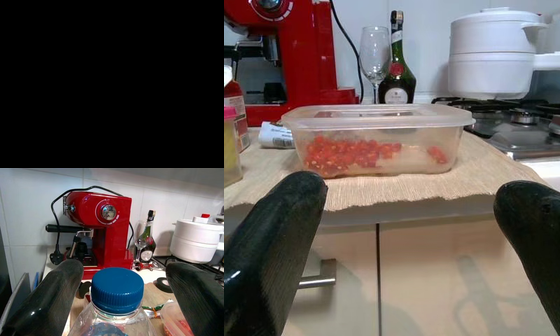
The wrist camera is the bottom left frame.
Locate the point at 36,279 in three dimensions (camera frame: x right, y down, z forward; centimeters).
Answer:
(-34.0, 11.2, 62.0)

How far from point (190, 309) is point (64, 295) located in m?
0.07

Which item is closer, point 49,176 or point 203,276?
point 203,276

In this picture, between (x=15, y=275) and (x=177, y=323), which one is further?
(x=15, y=275)

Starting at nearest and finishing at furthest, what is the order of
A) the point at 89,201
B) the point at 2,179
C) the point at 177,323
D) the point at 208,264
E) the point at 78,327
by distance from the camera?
the point at 78,327 < the point at 177,323 < the point at 89,201 < the point at 2,179 < the point at 208,264

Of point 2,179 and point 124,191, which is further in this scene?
point 124,191

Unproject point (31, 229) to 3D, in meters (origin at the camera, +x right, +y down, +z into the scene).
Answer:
(-0.330, -0.099, 0.561)

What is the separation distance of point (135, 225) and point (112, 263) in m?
0.29

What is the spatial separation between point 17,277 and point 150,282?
0.56 meters

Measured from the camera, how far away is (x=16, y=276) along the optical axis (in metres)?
0.61

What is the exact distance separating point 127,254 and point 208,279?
0.50 metres

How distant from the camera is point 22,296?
523mm

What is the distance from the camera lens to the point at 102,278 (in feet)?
0.26

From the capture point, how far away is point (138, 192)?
0.66 metres

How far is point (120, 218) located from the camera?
446mm

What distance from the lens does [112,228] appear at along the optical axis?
1.485ft

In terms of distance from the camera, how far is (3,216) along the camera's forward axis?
516 mm

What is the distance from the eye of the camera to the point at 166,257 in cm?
73.1

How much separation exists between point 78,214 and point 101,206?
69 millimetres

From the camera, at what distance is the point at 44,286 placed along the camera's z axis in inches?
2.53

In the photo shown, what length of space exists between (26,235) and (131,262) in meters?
0.43

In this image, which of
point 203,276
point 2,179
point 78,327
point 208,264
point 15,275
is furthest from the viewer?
point 208,264

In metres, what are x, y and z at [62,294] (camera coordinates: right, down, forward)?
(-0.025, 0.020, 0.070)
